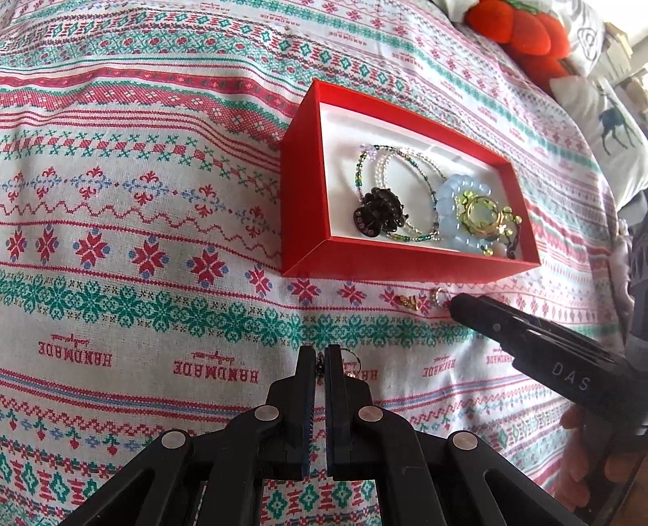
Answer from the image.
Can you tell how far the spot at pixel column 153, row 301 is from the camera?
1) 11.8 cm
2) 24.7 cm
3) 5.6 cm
1
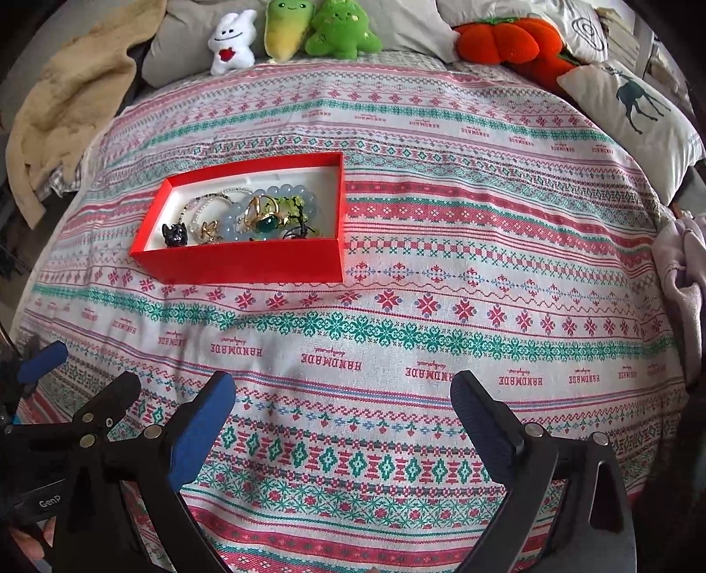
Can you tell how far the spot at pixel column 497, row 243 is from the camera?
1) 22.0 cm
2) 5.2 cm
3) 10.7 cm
1
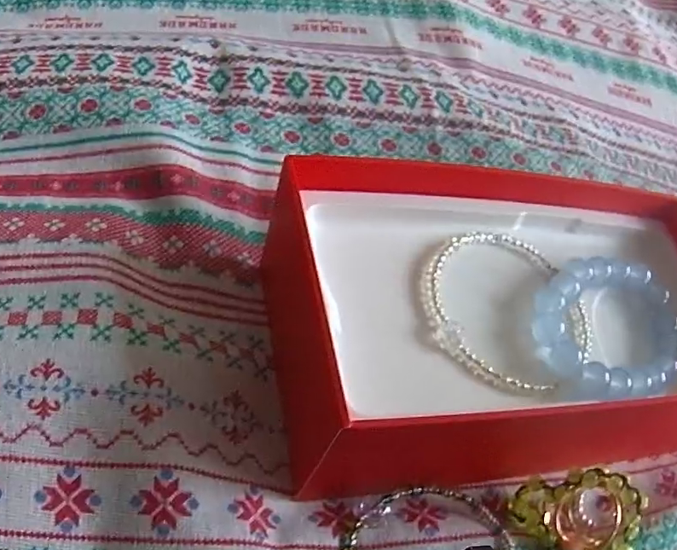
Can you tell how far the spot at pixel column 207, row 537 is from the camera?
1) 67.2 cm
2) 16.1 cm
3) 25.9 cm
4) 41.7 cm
2
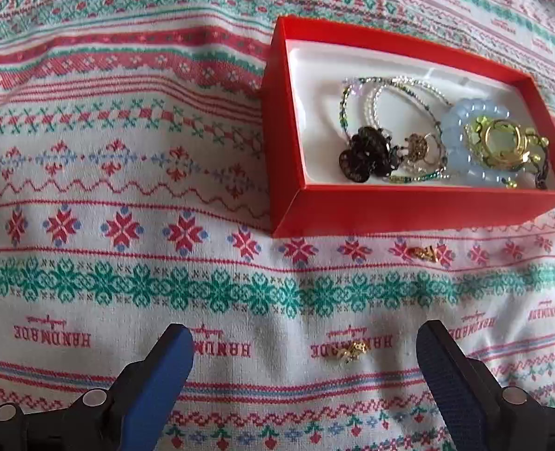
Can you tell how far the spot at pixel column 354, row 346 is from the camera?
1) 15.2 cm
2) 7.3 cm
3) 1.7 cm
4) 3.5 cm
1
